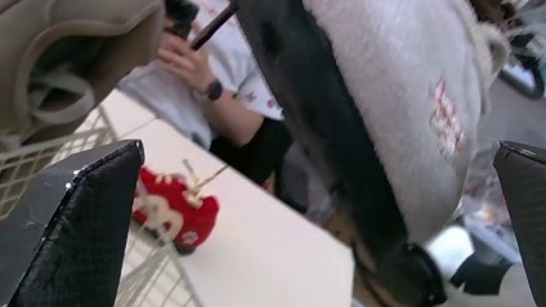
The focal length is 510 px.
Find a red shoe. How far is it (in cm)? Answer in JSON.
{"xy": [177, 210], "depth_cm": 54.1}
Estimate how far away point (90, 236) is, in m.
0.074
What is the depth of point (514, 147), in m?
0.099
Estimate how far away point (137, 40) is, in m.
0.239
